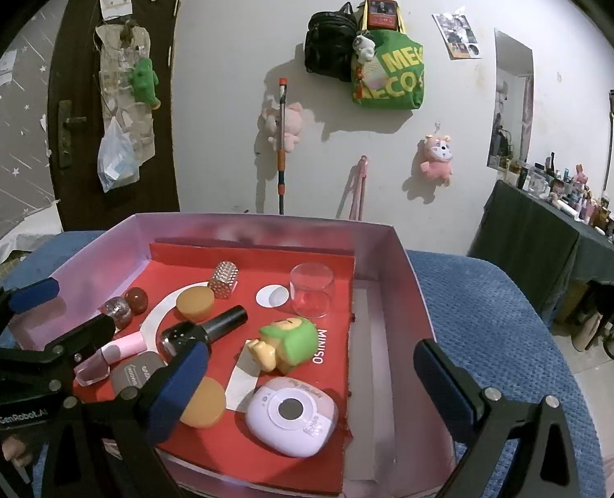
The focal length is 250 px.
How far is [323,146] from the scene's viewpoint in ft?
3.79

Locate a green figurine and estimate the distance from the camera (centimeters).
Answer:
(291, 343), 14.7 centimeters

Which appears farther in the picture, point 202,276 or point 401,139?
point 401,139

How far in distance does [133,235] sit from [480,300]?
17.13 inches

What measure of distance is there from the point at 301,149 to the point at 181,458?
4.088 feet

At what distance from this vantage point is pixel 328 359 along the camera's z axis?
0.17 metres

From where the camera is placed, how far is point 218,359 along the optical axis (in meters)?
0.17

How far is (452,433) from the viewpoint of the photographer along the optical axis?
58 mm

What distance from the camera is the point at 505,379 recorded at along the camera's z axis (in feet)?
0.46

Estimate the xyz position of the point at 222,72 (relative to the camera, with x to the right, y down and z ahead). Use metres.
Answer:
(-0.434, -0.929, 1.004)

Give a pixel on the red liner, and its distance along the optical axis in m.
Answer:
(342,313), 0.216 m

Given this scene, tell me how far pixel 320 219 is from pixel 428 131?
1131 millimetres

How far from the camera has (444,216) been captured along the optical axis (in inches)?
48.18

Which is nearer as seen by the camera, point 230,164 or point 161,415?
point 161,415

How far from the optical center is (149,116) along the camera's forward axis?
91.8 cm

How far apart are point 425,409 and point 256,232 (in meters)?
0.22

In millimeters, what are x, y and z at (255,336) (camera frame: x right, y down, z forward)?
(-43, 72, 196)

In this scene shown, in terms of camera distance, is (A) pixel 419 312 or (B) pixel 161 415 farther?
(A) pixel 419 312

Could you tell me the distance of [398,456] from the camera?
10.2 centimetres
